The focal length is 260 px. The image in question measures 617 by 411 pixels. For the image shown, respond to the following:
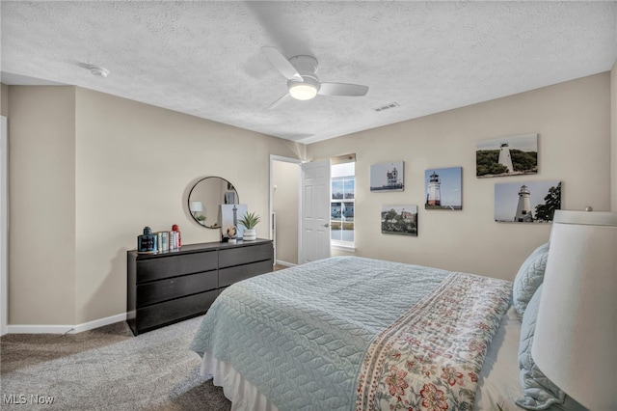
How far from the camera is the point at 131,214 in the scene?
319cm

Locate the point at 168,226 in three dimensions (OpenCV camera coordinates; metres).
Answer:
(-1.84, 0.27, 3.48)

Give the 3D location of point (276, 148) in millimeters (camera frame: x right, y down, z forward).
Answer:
(-587, -1042, 4812)

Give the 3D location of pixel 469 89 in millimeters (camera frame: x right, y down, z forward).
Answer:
(1725, -1241, 2828)

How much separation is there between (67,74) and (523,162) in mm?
4743

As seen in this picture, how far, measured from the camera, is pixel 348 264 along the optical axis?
261 cm

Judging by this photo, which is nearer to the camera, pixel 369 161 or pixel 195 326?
pixel 195 326

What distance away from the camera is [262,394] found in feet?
4.71

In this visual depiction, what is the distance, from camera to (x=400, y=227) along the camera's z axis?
12.7 ft

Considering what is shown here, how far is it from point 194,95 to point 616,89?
4.01 metres

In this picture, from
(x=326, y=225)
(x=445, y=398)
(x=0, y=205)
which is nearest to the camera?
(x=445, y=398)

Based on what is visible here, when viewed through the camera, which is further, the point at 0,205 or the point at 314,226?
the point at 314,226

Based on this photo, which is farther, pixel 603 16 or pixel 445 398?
pixel 603 16

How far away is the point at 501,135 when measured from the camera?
3035 millimetres

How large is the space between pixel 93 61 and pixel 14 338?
2.79 meters

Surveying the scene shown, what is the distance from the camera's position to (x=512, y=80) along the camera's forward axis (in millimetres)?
2627

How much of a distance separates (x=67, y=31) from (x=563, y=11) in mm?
3416

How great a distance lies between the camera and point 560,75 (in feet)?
8.31

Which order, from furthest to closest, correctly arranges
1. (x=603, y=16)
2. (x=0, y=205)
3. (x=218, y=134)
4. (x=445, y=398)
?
(x=218, y=134) > (x=0, y=205) > (x=603, y=16) > (x=445, y=398)

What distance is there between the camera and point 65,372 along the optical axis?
2.10 m

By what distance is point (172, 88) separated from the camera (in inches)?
112

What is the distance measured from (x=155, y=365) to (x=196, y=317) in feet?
3.11

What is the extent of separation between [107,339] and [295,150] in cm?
390
